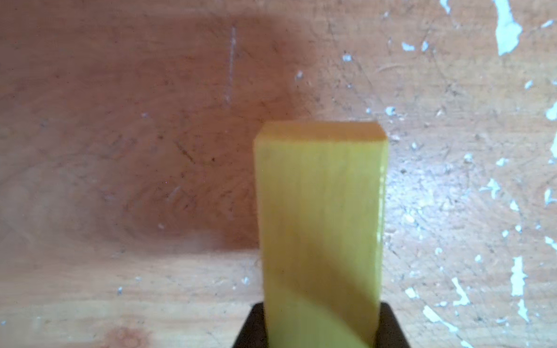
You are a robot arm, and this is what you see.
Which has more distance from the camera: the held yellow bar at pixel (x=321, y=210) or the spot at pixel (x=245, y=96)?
Probably the spot at pixel (x=245, y=96).
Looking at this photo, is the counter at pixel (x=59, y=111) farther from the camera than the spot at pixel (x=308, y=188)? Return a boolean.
true
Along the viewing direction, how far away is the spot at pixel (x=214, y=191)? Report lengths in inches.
4.4 in or so.
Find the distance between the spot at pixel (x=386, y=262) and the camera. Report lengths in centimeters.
It's roughly 12.7 cm from the lens.
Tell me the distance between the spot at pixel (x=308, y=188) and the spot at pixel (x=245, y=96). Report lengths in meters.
Just about 0.044 m.
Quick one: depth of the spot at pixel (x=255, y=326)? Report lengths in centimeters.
8.8 cm from the camera.
